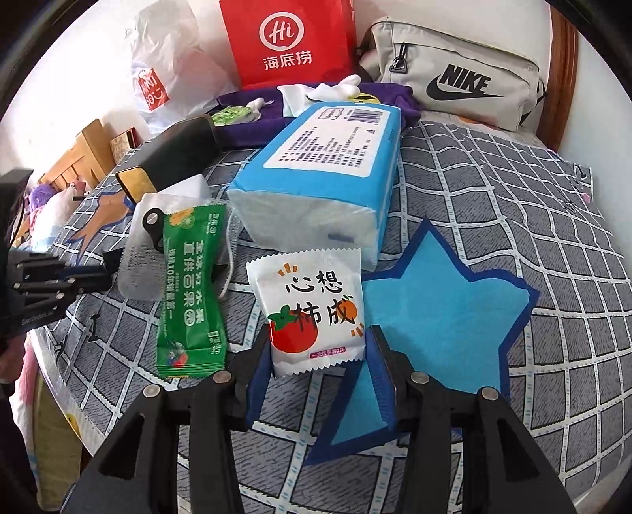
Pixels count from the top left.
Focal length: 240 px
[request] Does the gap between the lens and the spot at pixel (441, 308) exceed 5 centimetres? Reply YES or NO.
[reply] YES
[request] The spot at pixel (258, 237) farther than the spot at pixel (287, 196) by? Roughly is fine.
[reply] roughly 4 centimetres
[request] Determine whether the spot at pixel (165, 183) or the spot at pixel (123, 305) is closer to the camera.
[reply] the spot at pixel (123, 305)
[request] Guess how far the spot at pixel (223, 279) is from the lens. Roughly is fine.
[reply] roughly 16 centimetres
